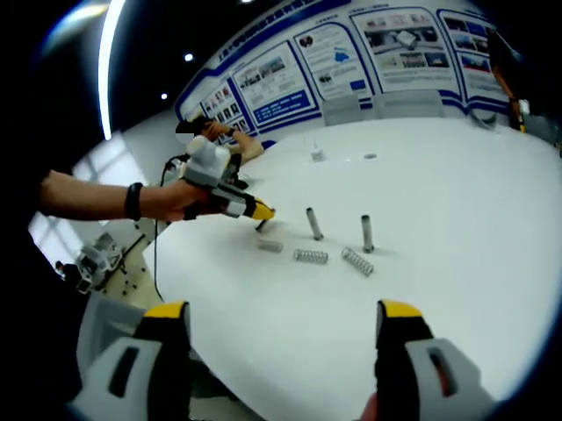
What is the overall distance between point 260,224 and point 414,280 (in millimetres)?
295

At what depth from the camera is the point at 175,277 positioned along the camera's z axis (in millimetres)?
358

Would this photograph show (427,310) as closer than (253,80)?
Yes

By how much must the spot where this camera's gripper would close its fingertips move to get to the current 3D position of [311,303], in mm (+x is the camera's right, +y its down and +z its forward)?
(29, 43, 80)

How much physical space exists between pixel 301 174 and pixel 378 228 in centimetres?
33.1

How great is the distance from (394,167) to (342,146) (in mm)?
285

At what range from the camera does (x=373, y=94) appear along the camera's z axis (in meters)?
1.504

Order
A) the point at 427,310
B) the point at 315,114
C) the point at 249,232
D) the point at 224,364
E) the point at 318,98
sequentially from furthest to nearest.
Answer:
the point at 315,114, the point at 318,98, the point at 249,232, the point at 224,364, the point at 427,310

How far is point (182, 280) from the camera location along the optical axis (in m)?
0.339

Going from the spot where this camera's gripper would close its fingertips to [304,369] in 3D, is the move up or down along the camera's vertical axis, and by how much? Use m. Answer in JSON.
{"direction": "down", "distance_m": 0.093}

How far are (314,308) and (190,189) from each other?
0.808 feet

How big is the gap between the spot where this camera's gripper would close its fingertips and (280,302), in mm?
111

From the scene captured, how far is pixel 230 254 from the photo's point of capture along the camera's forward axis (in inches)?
13.80

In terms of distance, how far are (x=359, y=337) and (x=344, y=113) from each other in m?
2.031

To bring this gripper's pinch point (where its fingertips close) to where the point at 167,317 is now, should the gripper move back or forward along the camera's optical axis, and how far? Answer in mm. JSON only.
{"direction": "back", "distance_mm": 45}

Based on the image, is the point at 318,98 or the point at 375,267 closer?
the point at 375,267

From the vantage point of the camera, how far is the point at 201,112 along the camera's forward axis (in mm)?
3126

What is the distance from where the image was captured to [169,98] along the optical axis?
131.22 inches

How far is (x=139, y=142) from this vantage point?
3.088 metres

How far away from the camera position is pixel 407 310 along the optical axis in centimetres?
8.3

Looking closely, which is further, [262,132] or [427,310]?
[262,132]

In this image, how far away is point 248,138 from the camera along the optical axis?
97.0 cm

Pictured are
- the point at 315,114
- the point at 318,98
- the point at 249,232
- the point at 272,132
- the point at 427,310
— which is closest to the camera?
the point at 427,310

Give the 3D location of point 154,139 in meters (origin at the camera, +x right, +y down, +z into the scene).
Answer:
(-3.125, -1.916, 3.383)

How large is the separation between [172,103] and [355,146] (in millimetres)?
4984

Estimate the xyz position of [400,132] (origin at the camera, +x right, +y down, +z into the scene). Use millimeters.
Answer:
(452, -328, 553)

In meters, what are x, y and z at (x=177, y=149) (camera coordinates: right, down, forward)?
(-2.679, -1.729, 3.894)
